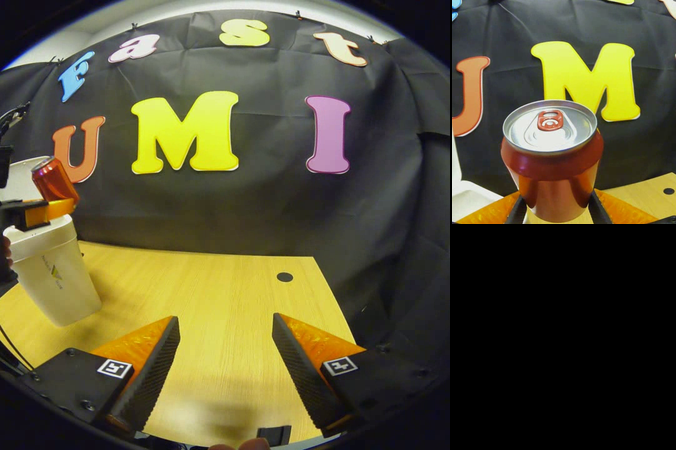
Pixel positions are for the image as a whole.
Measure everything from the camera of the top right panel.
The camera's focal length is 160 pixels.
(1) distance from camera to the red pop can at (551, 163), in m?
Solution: Around 0.07 m
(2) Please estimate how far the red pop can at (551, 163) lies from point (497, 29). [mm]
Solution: Around 569 mm
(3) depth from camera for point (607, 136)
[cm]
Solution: Around 49 cm
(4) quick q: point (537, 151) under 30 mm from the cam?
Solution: No
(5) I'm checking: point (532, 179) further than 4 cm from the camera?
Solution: Yes
